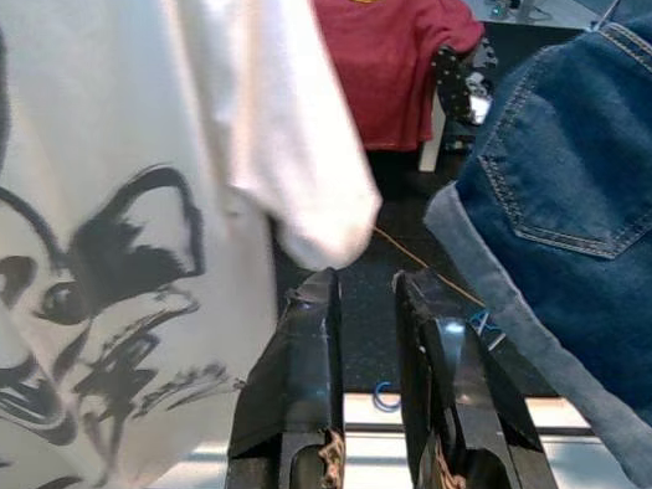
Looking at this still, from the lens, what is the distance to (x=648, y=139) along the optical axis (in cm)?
30.9

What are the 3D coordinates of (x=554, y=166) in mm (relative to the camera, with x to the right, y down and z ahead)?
(154, -53, 337)

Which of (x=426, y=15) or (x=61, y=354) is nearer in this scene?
(x=61, y=354)

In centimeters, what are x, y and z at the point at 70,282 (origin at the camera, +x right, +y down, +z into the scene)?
(-15.0, 2.2, 29.0)

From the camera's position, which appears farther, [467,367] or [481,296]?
[481,296]

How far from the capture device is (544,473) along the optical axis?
0.208 feet

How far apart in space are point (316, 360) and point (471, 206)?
1.012ft

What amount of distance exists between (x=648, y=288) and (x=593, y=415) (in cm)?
9.5

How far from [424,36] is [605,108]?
0.964 m

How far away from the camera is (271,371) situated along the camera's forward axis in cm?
7.3

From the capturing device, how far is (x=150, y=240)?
298 mm

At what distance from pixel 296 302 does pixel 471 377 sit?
0.030 m

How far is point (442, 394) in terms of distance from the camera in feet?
0.229

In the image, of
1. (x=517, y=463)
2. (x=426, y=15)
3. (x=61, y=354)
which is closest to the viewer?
(x=517, y=463)

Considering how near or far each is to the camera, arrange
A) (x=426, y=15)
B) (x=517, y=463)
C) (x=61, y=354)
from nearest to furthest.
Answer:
(x=517, y=463), (x=61, y=354), (x=426, y=15)

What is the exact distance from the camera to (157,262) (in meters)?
0.312

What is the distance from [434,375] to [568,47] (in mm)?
316

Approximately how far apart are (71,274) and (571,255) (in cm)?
31.8

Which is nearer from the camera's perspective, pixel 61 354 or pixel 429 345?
pixel 429 345

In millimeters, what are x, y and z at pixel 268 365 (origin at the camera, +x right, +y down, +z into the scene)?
(-9, 18, 75)

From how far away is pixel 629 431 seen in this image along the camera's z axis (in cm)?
33.2

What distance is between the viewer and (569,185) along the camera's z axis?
1.099ft

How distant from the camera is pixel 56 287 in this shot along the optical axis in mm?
284
